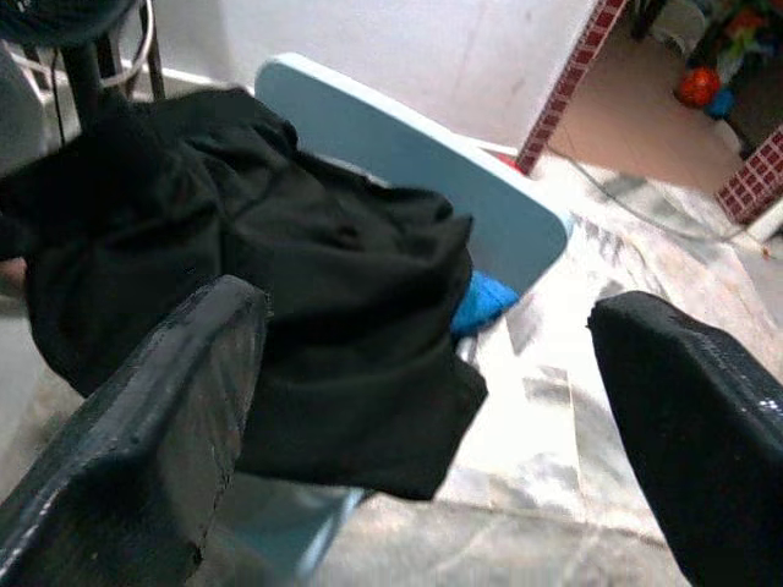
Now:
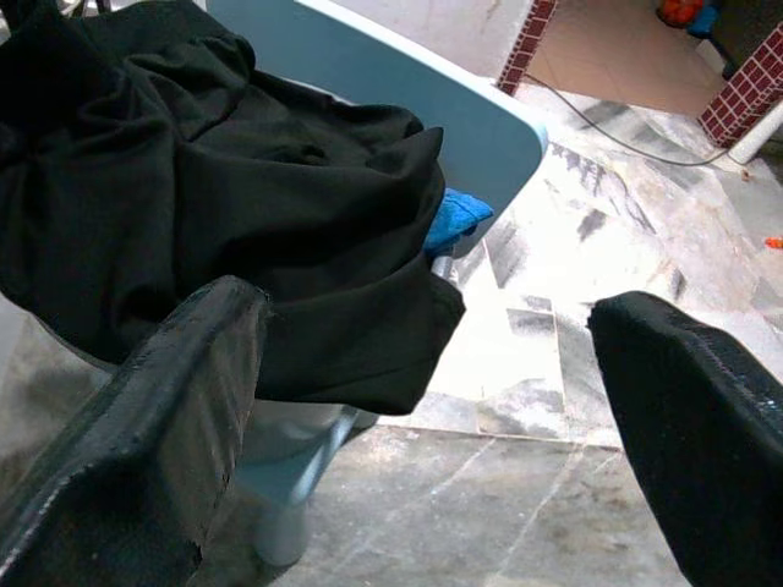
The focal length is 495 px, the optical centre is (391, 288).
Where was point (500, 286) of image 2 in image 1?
[517, 353]
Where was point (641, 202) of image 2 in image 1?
[660, 275]
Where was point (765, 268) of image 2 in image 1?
out of view
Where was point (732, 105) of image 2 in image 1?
[749, 185]
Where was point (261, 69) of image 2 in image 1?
[302, 149]
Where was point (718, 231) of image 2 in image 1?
[738, 309]
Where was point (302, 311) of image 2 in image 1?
[331, 393]
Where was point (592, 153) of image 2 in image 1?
[611, 224]
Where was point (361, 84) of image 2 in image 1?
[395, 166]
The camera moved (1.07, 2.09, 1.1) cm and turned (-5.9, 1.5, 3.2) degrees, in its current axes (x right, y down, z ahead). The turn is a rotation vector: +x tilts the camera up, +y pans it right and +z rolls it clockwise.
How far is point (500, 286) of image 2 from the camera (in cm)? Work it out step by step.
Same point in image 1: (517, 353)
Lens distortion: small
With the camera's turn undone = (517, 353) rotated by (5.9, -1.5, -3.2) degrees = (504, 295)
Parallax in y = 295 - 286 = 9 px, too small to triangulate
Estimated depth ≈ 109.2 cm
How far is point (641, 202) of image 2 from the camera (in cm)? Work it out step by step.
Same point in image 1: (660, 275)
Lens distortion: small
With the camera's turn undone = (660, 275) rotated by (5.9, -1.5, -3.2) degrees = (643, 210)
Parallax in y = 210 - 202 = 8 px, too small to triangulate
Estimated depth ≈ 135.9 cm
